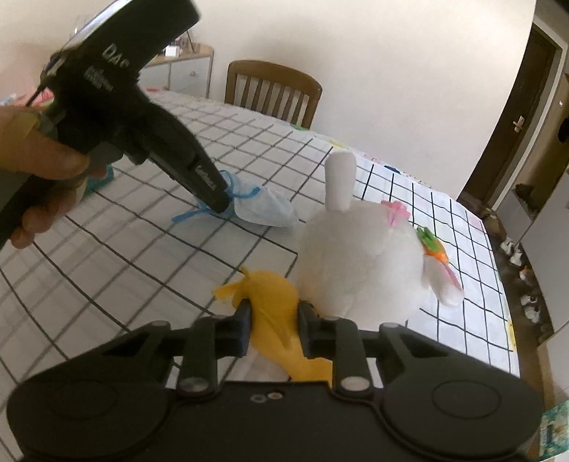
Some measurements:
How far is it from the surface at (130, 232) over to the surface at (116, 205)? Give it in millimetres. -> 50 millimetres.
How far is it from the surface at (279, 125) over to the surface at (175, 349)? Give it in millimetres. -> 468 millimetres.
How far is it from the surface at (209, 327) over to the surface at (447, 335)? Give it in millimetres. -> 230 millimetres.
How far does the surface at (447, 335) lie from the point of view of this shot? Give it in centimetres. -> 21.2 centimetres.
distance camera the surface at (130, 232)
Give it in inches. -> 8.8 inches.
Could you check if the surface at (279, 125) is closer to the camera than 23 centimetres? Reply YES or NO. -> NO.
